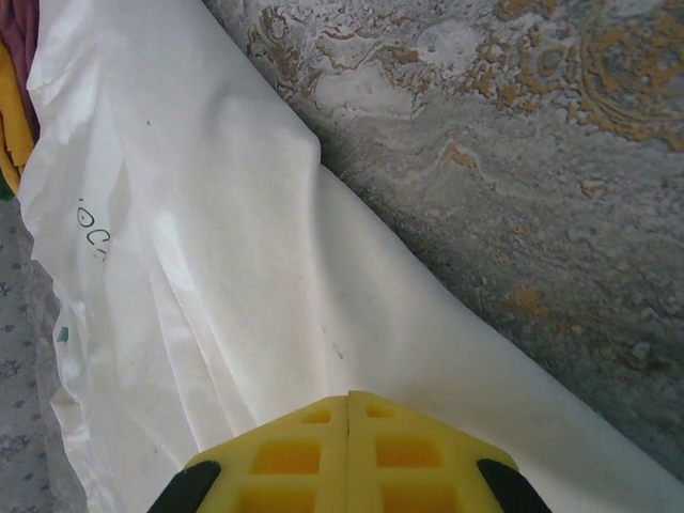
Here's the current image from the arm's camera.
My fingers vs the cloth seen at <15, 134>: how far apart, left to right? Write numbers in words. Left by two hundred seventy-eight millimetres
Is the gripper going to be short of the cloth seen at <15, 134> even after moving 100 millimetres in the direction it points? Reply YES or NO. YES
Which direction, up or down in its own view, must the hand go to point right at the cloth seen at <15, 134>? Up
